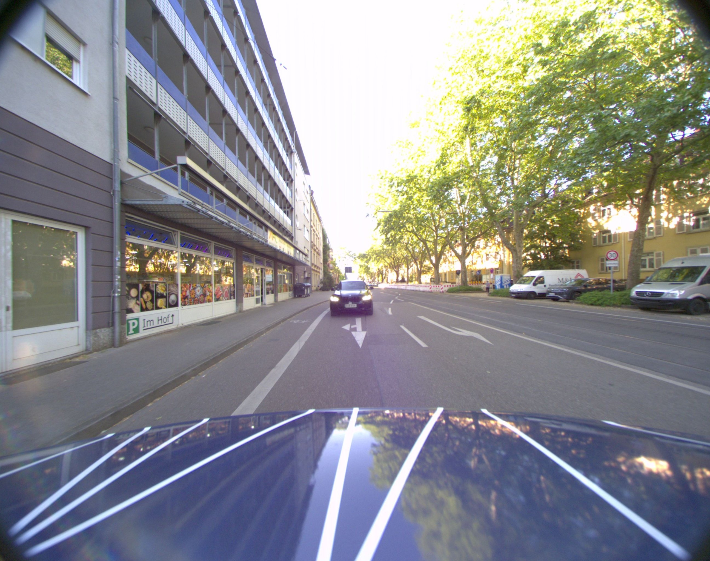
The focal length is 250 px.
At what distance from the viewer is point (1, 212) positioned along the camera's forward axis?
11.9ft

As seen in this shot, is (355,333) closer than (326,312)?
Yes

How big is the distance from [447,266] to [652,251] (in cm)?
4439

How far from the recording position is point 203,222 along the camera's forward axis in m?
6.67

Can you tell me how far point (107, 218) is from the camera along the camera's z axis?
520 centimetres

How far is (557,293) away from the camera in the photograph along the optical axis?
17.6 meters

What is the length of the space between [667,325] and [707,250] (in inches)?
786

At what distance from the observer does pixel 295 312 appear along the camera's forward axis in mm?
13204

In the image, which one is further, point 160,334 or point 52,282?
point 160,334

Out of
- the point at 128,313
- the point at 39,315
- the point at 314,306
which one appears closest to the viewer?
the point at 39,315

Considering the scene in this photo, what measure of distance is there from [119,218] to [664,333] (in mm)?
14457

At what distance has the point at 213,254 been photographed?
9.78 metres

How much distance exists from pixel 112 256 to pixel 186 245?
4.63m

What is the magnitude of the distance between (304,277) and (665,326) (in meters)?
30.0

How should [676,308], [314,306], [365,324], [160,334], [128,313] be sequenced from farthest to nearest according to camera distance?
[314,306] → [676,308] → [365,324] → [160,334] → [128,313]

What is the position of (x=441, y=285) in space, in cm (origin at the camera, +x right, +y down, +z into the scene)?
(1286, 31, 3790)

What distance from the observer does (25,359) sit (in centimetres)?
396

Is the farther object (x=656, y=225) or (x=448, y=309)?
(x=656, y=225)

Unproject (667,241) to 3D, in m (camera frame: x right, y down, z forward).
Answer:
(27.02, -3.61, 21.65)

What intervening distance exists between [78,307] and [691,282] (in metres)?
20.5

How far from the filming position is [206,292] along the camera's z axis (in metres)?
9.19

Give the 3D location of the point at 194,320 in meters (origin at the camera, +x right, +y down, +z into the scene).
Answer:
(-5.46, 1.24, 8.43)

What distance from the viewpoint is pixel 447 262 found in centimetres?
6693
